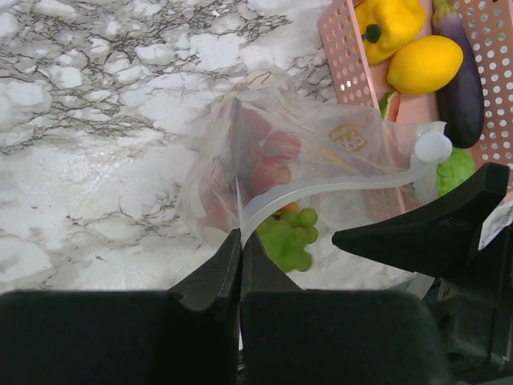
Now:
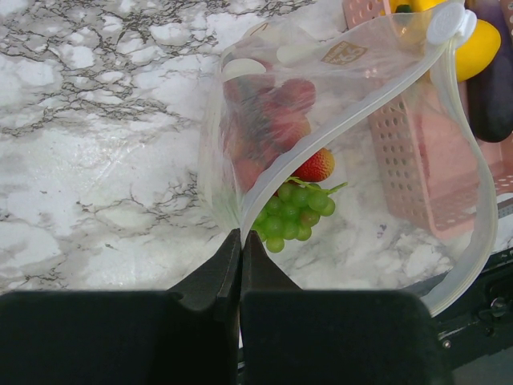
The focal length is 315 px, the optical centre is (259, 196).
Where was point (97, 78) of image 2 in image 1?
[85, 96]
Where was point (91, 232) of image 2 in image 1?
[81, 245]
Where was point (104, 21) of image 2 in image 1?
[91, 43]
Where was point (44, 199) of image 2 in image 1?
[34, 214]
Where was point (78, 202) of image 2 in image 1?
[68, 216]
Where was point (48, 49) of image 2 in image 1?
[37, 70]
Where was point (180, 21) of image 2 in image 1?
[164, 42]
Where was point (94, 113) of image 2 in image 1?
[83, 130]
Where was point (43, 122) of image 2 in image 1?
[33, 140]
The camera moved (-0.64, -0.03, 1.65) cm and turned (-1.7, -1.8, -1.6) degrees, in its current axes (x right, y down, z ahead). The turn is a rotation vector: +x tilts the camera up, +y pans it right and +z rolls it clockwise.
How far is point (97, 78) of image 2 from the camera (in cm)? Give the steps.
Match in image 1: (85, 96)
Lens distortion: small
With the camera's turn undone = (85, 96) rotated by (1.7, 1.8, 1.6) degrees = (99, 83)
Parallax in y = 83 - 78 = 5 px, too small to triangulate
Estimated depth ≈ 31.5 cm
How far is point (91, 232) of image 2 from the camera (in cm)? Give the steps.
Match in image 1: (81, 245)
Lens distortion: small
With the camera's turn undone = (81, 245) rotated by (1.7, 1.8, 1.6) degrees = (93, 230)
Parallax in x = 93 - 91 = 2 px, too small to triangulate
Estimated depth ≈ 33.0 cm
